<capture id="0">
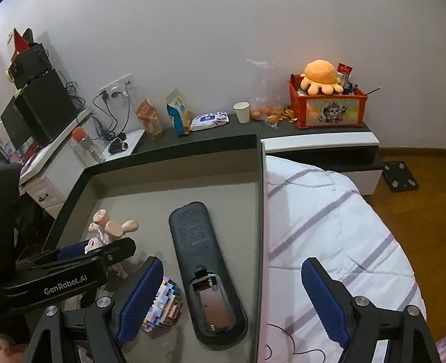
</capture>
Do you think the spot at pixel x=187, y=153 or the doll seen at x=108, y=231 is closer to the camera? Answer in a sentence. For the spot at pixel x=187, y=153 versus the doll seen at x=108, y=231, closer to the camera is the doll seen at x=108, y=231.
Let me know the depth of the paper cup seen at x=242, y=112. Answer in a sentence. The camera sees the paper cup seen at x=242, y=112 at a depth of 93.9 centimeters.
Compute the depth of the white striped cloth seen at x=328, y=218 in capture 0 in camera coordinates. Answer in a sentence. The z-distance from the camera to the white striped cloth seen at x=328, y=218 in capture 0 is 18.6 centimeters.
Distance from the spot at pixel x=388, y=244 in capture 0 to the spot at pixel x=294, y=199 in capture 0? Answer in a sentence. The distance from the spot at pixel x=294, y=199 in capture 0 to the spot at pixel x=388, y=244 in capture 0 is 11.4 centimeters.
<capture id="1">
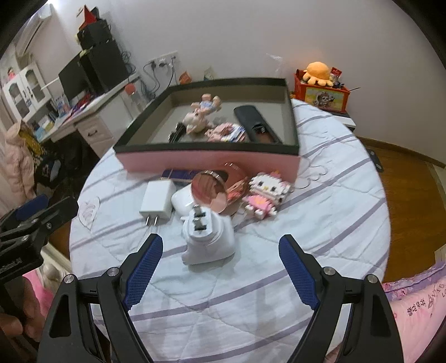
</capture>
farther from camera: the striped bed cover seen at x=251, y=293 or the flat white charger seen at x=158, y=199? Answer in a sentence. Out of the striped bed cover seen at x=251, y=293 and the flat white charger seen at x=158, y=199, the one further from the camera is the flat white charger.
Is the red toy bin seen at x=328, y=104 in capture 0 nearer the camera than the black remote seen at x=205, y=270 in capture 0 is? No
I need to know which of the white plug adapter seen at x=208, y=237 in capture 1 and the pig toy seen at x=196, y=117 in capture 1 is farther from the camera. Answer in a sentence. When the white plug adapter seen at x=208, y=237 in capture 1 and the pig toy seen at x=196, y=117 in capture 1 are compared by camera distance, the farther is the pig toy.
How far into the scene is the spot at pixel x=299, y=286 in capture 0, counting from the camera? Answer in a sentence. The spot at pixel x=299, y=286 in capture 0 has a depth from the camera of 15.0 centimeters.
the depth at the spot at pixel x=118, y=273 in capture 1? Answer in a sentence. The estimated depth of the spot at pixel x=118, y=273 in capture 1 from the camera is 6.8 centimeters.
